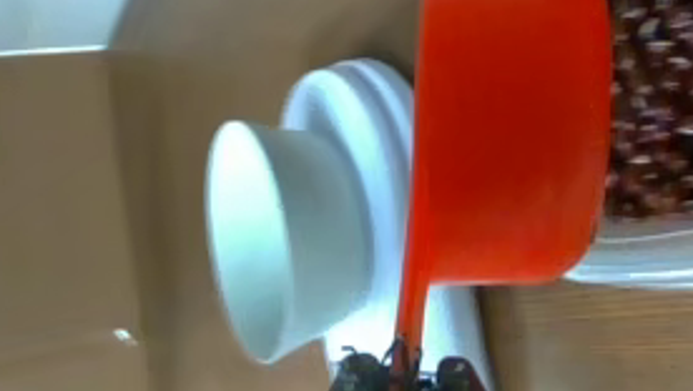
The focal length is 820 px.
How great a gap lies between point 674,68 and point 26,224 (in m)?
1.09

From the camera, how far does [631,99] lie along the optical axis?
0.21 meters

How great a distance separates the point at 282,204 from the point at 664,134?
0.645ft

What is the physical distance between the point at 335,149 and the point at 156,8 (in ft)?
1.95

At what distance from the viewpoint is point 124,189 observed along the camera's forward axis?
1207 millimetres

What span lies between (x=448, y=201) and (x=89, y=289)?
1129 mm

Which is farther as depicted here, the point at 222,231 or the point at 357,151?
the point at 222,231

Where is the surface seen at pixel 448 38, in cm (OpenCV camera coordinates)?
(1.4, -2.1, 10.7)

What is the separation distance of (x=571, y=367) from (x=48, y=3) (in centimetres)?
90.1

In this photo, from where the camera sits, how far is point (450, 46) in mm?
106

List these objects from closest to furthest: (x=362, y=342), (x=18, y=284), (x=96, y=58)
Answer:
(x=362, y=342)
(x=18, y=284)
(x=96, y=58)

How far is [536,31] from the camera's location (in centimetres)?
10.7

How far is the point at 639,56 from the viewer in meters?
0.21

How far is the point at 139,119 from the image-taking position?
107.7 cm

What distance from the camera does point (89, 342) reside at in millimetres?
1160

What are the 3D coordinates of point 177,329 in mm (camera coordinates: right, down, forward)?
(-194, 153, 998)

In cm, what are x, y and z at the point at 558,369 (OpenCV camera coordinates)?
(8.9, 7.2, 34.2)

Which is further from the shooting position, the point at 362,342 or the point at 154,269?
the point at 154,269

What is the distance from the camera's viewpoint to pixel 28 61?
120.2cm

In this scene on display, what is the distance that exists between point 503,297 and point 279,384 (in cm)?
34.1

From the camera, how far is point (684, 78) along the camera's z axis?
19.6 cm

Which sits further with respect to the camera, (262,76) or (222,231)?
(262,76)

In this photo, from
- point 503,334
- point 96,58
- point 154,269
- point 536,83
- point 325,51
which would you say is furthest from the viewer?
point 96,58
